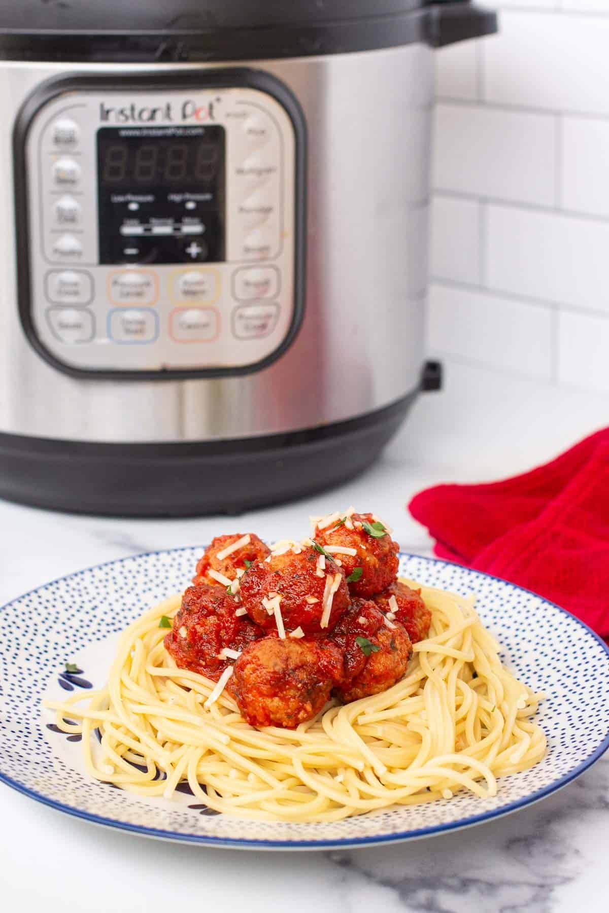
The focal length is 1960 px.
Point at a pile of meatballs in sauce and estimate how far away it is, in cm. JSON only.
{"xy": [300, 618], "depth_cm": 79.5}
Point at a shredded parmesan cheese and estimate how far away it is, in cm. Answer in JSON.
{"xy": [329, 598], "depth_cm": 78.9}
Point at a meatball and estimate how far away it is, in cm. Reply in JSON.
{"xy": [285, 680], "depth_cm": 77.6}
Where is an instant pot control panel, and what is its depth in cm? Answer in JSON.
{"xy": [160, 223], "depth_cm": 100.2}
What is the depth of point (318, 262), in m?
1.041
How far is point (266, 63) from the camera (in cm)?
98.6
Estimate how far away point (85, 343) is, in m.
1.021
